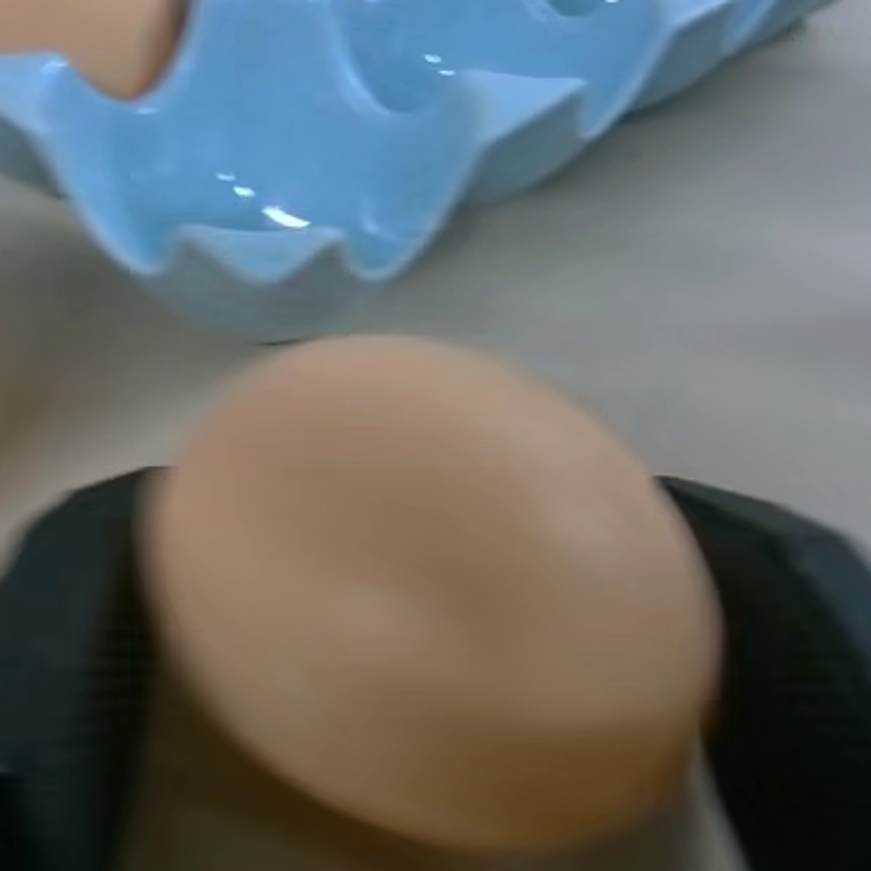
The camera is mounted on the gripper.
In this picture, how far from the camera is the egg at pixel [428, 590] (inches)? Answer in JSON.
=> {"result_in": 2.6}
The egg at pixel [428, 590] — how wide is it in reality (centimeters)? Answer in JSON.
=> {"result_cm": 4.7}
